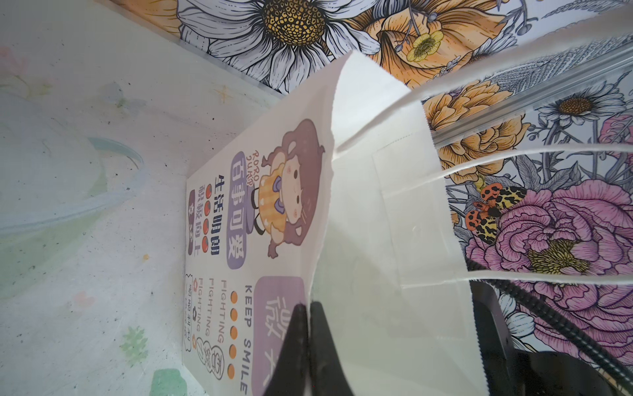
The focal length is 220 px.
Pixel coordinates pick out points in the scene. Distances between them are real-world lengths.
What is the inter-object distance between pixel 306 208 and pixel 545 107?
764 millimetres

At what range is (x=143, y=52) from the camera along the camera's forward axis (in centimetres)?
32.0

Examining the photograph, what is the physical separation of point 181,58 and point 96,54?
10.7 cm

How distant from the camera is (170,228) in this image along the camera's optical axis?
0.284 metres

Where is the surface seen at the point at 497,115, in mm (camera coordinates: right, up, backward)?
(516, 192, -606)

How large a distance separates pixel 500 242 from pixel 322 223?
2.298ft

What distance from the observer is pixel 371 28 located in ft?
1.280

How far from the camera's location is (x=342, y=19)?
14.67 inches

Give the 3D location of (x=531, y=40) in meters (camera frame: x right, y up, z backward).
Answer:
(0.435, 0.274, -0.434)

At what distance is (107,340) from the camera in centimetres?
22.3

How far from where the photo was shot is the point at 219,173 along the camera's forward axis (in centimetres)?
22.0

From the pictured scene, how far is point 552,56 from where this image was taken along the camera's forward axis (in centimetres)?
47.6

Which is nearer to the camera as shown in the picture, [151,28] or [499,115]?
[151,28]

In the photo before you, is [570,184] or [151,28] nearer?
[151,28]

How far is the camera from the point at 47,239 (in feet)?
0.703

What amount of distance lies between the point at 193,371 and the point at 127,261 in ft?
0.432

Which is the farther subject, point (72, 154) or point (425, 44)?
point (425, 44)
